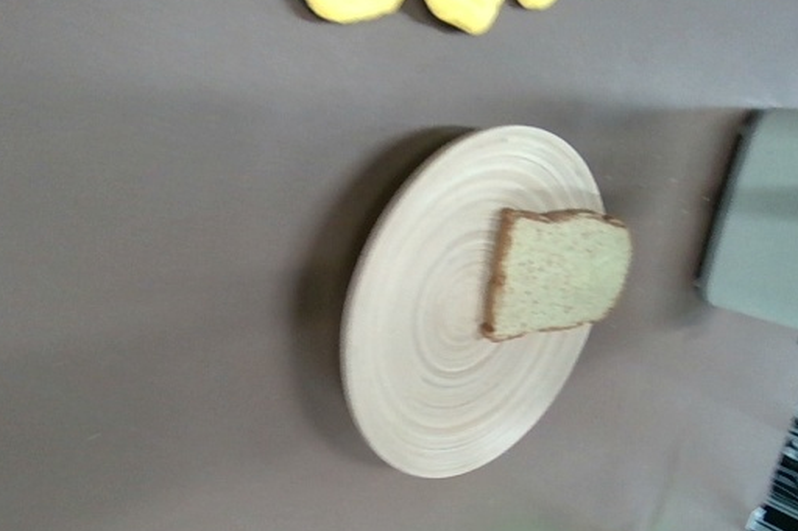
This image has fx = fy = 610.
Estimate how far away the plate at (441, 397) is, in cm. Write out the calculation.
Physical size ≈ 28.8 cm
Edges: (390, 464), (554, 136)
Apparent size = √((554 - 390)² + (464 - 136)²) = 367 px
Distance from the camera = focal length · physical size / apparent size = 610 · 28.8 / 367 = 47.9 cm
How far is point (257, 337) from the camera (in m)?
0.419
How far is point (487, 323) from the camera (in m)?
0.530
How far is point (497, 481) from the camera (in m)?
0.672
